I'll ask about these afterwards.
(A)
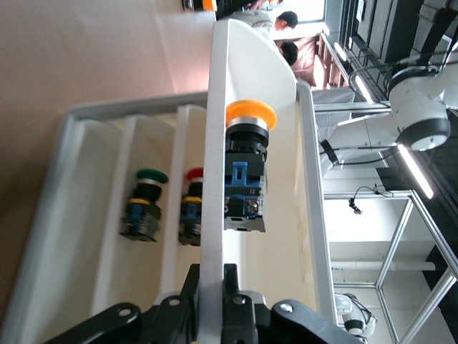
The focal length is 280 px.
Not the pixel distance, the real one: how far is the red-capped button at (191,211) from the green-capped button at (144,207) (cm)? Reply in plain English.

The distance separating the red-capped button at (191,211) and the green-capped button at (144,207) is roughly 6.1 cm.

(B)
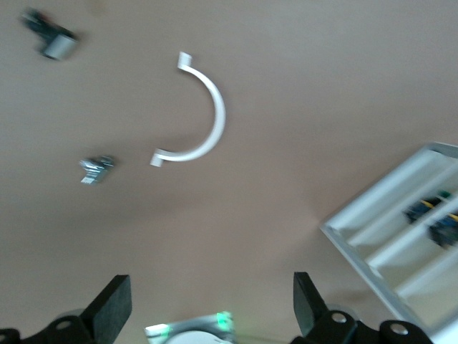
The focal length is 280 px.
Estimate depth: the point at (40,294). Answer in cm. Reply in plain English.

The distance between the camera and the point at (40,294) comes out to 56.4 cm.

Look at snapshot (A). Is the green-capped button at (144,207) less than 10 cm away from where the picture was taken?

No

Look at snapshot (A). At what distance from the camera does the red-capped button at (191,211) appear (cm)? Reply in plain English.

The z-distance from the camera to the red-capped button at (191,211) is 26.8 cm.

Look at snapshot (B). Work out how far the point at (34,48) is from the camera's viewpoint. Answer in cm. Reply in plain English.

As far as I can tell, the point at (34,48) is 42.3 cm from the camera.

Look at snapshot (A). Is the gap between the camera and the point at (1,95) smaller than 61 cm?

Yes

